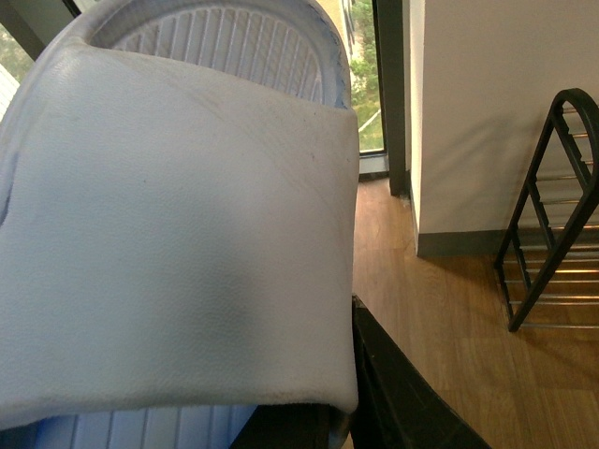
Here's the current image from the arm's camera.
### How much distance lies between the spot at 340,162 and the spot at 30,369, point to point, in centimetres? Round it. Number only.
7

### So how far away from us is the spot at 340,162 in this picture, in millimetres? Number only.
84

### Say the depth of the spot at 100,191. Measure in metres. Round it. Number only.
0.06

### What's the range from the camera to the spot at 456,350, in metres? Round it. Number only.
0.74

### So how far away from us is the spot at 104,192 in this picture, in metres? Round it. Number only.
0.06

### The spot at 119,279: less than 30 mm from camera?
no

